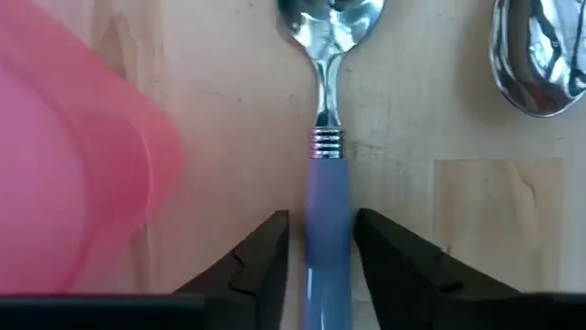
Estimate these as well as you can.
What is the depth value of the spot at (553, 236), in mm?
Roughly 99 mm
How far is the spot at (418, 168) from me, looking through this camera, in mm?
Roughly 95 mm
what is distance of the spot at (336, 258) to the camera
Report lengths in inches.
Roughly 3.6 in
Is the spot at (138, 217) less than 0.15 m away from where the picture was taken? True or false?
True
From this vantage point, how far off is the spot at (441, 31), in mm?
Roughly 88 mm
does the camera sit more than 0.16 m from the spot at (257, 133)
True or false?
False
